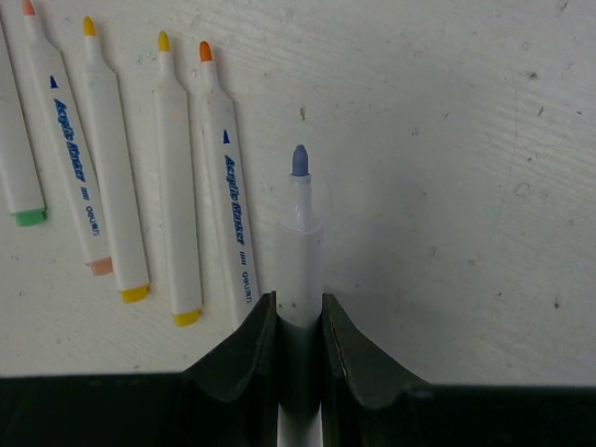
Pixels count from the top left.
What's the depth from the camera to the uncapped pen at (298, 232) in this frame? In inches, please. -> 4.6 inches, roughly.
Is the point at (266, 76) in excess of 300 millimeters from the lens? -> No.
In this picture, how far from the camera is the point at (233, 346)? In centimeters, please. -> Depth: 9.3 centimeters.
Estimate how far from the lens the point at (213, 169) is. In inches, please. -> It's roughly 6.0 inches from the lens.
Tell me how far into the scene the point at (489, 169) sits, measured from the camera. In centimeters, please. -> Roughly 13.8 centimeters from the viewpoint.
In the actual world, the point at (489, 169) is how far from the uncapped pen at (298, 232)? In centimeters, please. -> Just about 6.9 centimeters.
